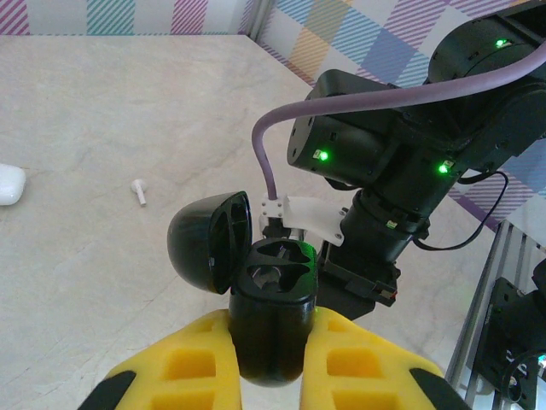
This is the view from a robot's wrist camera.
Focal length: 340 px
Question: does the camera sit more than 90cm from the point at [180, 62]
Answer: No

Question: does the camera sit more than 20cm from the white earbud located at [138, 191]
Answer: Yes

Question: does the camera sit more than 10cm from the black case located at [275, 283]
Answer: No

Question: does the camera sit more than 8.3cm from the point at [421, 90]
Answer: Yes

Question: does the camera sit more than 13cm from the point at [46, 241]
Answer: Yes

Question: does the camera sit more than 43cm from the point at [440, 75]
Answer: No

